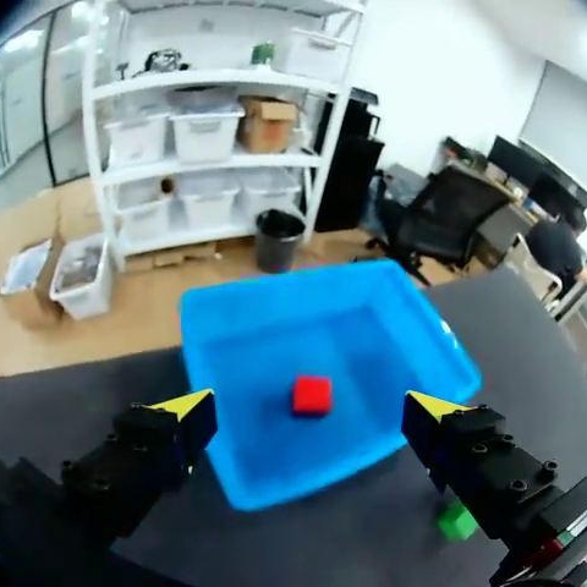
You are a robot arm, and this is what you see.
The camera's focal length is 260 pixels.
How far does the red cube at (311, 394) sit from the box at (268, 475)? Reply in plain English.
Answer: About 3.1 inches apart.
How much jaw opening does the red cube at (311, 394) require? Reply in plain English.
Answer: Looks like 1.3 inches.
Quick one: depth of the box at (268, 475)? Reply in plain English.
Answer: The depth is 6.8 inches.
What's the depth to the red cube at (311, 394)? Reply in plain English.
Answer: Somewhere near 7.9 inches.
